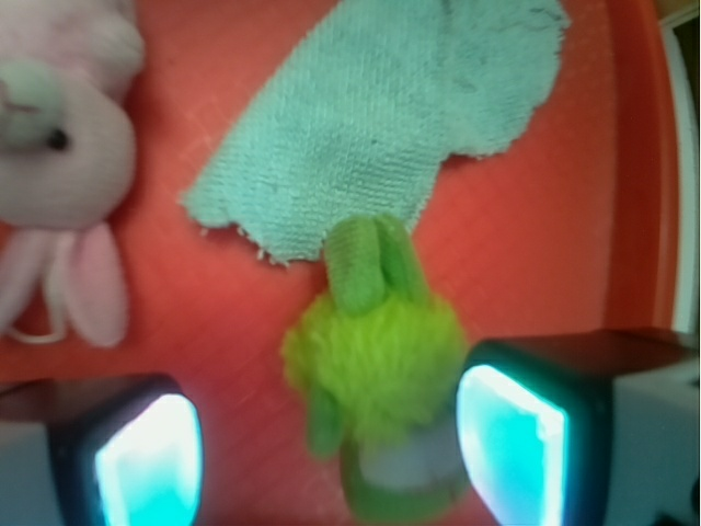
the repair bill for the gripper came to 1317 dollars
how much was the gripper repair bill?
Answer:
1317 dollars
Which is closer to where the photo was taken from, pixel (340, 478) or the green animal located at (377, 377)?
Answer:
green animal located at (377, 377)
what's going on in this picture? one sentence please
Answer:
a gripper is over a red surface with a fuzzy green toy, a pink plush with long ears and a teal cloth with frayed edges.
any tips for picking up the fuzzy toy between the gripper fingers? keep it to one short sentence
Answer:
grip it gently around its soft body so it doesn't get squashed or slip.
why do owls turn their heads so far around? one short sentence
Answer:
their eyes can't move much in their sockets, so they turn their heads to look around.
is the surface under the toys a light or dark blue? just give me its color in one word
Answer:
red
